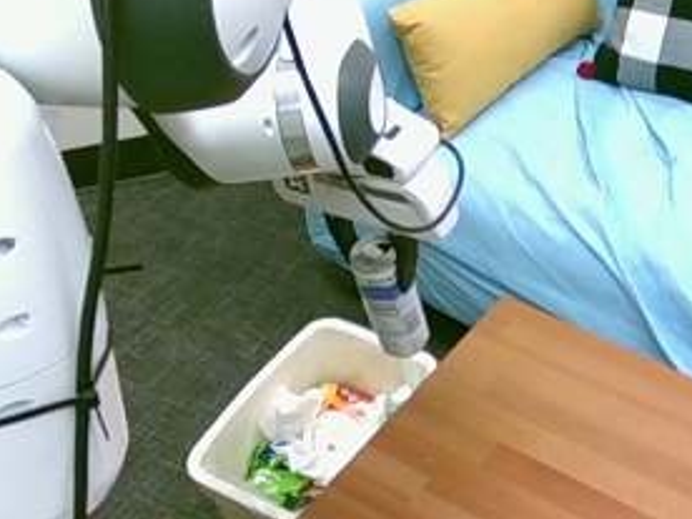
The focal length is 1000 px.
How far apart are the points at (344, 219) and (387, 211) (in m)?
0.079
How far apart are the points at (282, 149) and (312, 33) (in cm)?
9.2
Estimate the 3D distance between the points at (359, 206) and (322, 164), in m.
0.175
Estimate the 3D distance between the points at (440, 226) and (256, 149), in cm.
20.9
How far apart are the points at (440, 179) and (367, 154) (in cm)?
12.9
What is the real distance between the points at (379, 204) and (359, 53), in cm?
18.5
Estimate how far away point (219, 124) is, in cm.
75.8
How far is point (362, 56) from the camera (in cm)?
77.9
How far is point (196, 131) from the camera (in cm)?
74.9
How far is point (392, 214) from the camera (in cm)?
94.1
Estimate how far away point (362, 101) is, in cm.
76.1
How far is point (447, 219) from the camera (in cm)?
92.9
